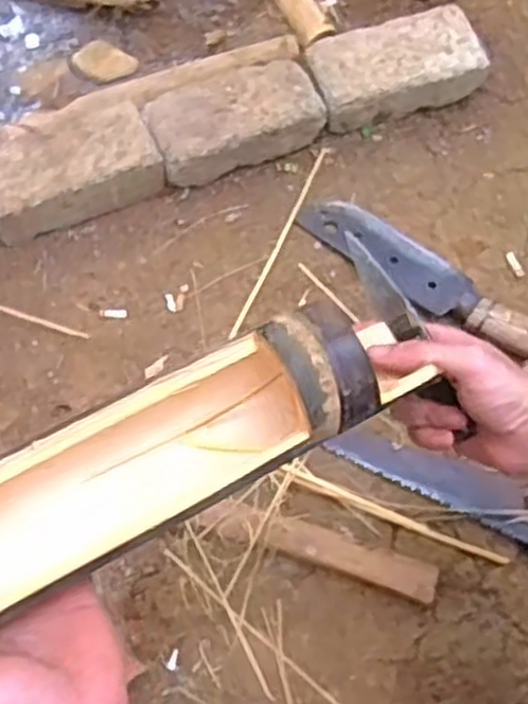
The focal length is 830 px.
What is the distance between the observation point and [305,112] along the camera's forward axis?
38.21 inches

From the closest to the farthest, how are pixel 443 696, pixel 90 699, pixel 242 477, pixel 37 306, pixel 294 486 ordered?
pixel 90 699 → pixel 242 477 → pixel 443 696 → pixel 294 486 → pixel 37 306

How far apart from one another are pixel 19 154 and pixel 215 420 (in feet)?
1.97

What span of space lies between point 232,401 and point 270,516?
33.1 centimetres

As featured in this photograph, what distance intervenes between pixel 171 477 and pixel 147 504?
2.0 centimetres

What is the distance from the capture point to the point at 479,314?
34.81 inches

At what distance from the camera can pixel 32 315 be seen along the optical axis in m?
0.93

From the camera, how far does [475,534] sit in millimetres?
801

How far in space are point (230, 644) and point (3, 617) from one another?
1.168 ft

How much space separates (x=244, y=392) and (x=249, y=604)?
35.8 centimetres

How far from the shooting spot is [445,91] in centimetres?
102.1

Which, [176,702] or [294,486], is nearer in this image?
[176,702]

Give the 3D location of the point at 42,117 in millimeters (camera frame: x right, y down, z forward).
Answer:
(-272, -289, 992)

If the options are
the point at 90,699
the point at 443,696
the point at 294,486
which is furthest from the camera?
the point at 294,486

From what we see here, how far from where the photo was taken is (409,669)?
75.3 cm

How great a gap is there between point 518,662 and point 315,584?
188 mm

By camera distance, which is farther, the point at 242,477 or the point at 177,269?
the point at 177,269

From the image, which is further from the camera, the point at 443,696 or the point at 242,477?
the point at 443,696

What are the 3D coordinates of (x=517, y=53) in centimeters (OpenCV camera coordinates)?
(34.1, -40.2, 110.0)

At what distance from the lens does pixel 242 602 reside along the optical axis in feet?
2.55

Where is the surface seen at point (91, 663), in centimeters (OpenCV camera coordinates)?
(-9.3, 16.7, 45.4)

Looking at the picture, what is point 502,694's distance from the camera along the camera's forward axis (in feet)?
2.41

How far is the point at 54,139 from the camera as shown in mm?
952
